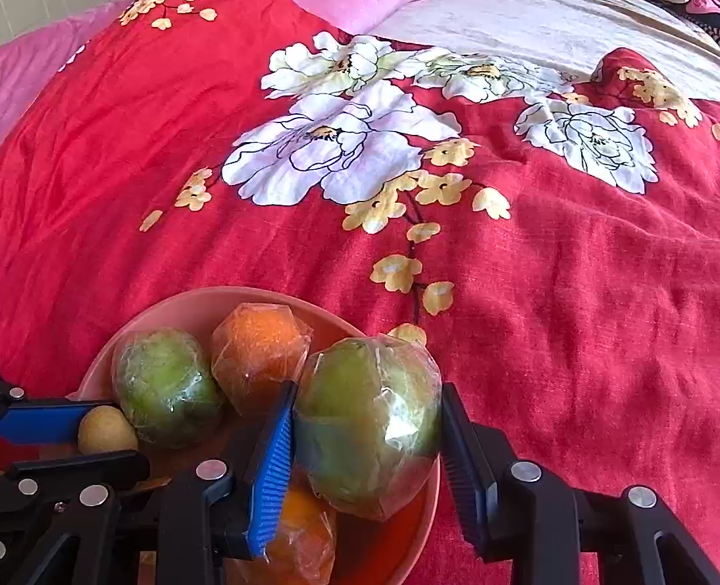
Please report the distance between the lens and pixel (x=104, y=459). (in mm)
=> 111 mm.
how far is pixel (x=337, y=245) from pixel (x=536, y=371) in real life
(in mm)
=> 108 mm.
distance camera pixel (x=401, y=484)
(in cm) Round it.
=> 9 cm.
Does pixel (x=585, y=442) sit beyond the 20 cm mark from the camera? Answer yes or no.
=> No.
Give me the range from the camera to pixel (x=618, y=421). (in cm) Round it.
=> 12 cm.
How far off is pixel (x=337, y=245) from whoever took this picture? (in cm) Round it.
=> 19 cm.
